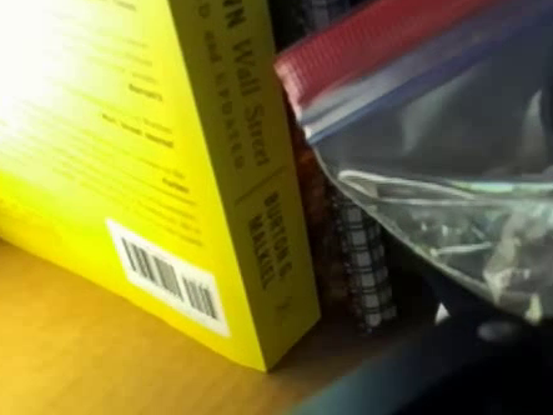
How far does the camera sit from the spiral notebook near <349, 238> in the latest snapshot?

0.284 meters

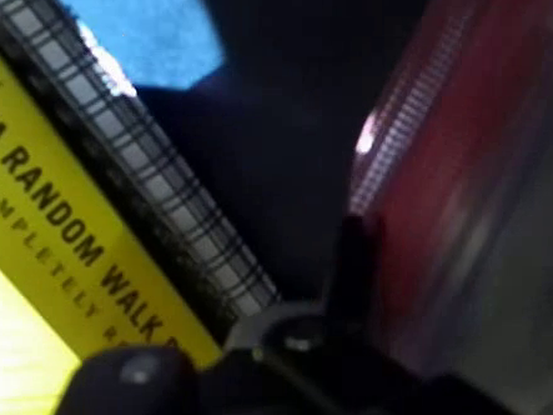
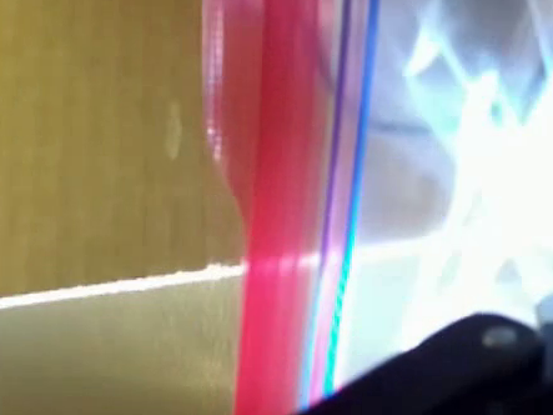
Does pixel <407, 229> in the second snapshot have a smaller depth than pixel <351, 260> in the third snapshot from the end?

yes

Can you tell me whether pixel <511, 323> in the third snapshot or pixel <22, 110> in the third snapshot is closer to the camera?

pixel <511, 323> in the third snapshot

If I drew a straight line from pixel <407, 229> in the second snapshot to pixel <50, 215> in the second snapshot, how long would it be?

0.124 meters

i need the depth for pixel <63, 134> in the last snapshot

0.243 meters

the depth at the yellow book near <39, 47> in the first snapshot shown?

0.287 meters

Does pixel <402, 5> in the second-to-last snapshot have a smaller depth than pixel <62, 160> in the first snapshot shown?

yes

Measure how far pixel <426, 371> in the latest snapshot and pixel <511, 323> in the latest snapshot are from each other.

0.016 meters

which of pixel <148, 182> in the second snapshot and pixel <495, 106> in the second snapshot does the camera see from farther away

pixel <148, 182> in the second snapshot

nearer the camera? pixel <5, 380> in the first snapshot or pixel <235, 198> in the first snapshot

pixel <235, 198> in the first snapshot

